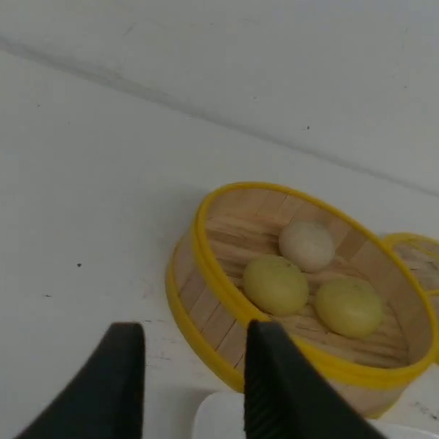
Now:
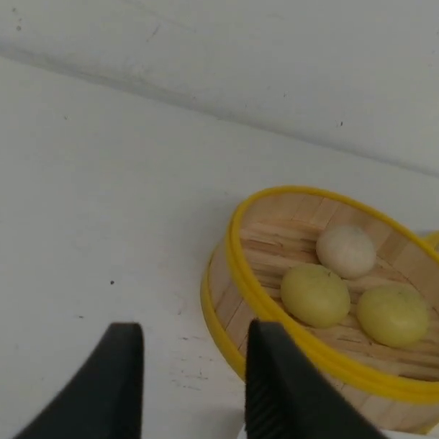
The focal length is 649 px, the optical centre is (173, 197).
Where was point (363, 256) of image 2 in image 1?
[322, 251]
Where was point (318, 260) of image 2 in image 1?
[279, 253]
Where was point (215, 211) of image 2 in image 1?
[183, 204]
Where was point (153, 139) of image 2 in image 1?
[125, 132]
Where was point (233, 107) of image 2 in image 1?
[204, 105]
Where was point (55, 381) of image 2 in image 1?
[20, 356]
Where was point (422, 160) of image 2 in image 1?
[383, 166]
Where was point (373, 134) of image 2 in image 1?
[338, 139]
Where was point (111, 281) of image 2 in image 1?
[79, 265]
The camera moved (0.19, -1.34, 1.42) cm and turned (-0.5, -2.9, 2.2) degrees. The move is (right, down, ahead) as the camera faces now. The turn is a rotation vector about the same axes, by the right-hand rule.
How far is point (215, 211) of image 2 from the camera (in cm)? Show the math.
Match in image 1: (183, 204)
Lens distortion: small
With the camera's turn undone = (183, 204) rotated by (0.5, 2.9, -2.2) degrees = (216, 197)
Shift in y = 197 - 211 = -14 px
Pixels from centre = 197 - 197 = 0 px
Depth = (focal length * move down - pixels from centre * move ahead) / shift = (649 * (-1.34) - 0 * 1.42) / (-14) = (-869.66 - 0) / (-14) = -869.66 / (-14) = 62.1 cm
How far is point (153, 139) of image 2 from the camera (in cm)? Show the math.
Match in image 1: (125, 132)
Lens distortion: small
With the camera's turn undone = (125, 132) rotated by (0.5, 2.9, -2.2) degrees = (155, 128)
Shift in y = 128 - 139 = -11 px
Pixels from centre = 128 - 197 = -69 px
Depth = (focal length * move down - pixels from centre * move ahead) / shift = (649 * (-1.34) - (-69) * 1.42) / (-11) = (-869.66 - (-97.98)) / (-11) = -771.68 / (-11) = 70.2 cm
